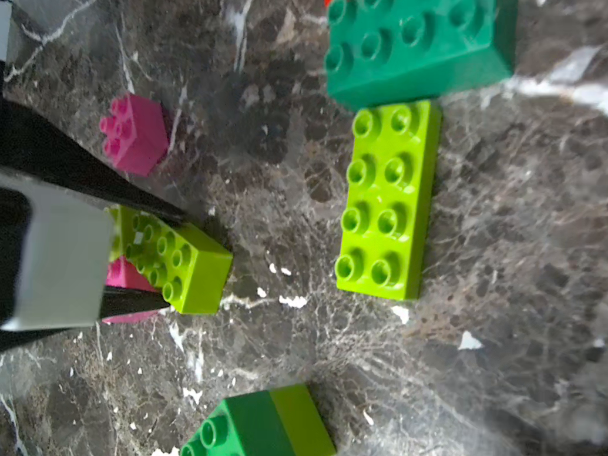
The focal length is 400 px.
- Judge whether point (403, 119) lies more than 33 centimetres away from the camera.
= No.
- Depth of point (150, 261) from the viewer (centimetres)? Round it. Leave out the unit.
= 23
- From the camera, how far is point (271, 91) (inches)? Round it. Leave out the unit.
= 8
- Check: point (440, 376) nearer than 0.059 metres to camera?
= No.
